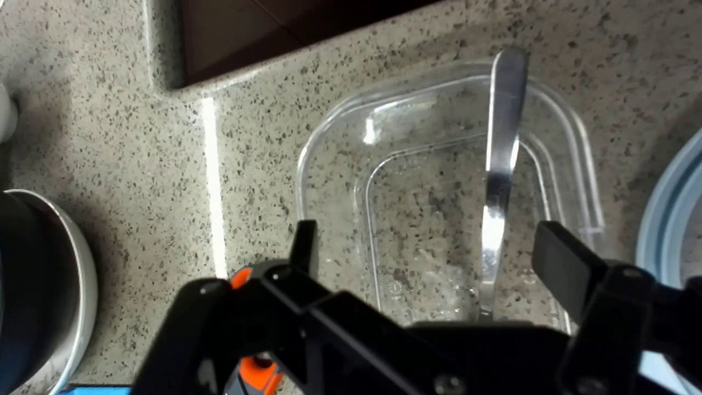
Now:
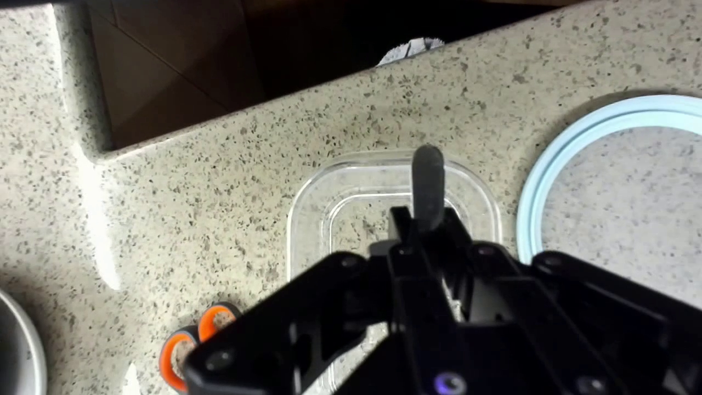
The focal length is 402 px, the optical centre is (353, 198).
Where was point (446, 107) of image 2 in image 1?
[572, 44]
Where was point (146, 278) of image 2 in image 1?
[191, 226]
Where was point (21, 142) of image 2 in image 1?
[105, 75]
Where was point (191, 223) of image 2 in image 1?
[239, 172]
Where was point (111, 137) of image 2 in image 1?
[183, 74]
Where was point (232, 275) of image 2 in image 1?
[272, 237]
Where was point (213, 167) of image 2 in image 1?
[267, 111]
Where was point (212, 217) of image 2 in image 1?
[260, 168]
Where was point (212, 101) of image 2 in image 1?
hidden
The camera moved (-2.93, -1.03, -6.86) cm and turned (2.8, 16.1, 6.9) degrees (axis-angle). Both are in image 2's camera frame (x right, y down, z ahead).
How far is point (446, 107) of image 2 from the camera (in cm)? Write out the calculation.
Match in image 1: (572, 44)
Lens distortion: small
With the camera's turn undone = (572, 44) rotated by (-2.8, -16.1, -6.9) degrees = (424, 64)
Parallax in y = 64 - 107 = -43 px
Pixels from centre = 64 - 198 = -134 px
Depth = (focal length * move down - pixels from centre * move ahead) / parallax = (402 * (-1.03) - (-134) * (-6.86)) / (-43) = (-414.06 - 919.24) / (-43) = -1333.3 / (-43) = 31.0 cm
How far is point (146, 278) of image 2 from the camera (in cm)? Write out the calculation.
Match in image 1: (191, 226)
Lens distortion: small
With the camera's turn undone = (191, 226) rotated by (-2.8, -16.1, -6.9) degrees = (44, 283)
Parallax in x = 44 - 146 = -102 px
Pixels from centre = 44 - 353 = -309 px
Depth = (focal length * move right - pixels from centre * move ahead) / parallax = (402 * (-2.93) - (-309) * (-6.86)) / (-102) = (-1177.86 - 2119.74) / (-102) = -3297.6 / (-102) = 32.3 cm
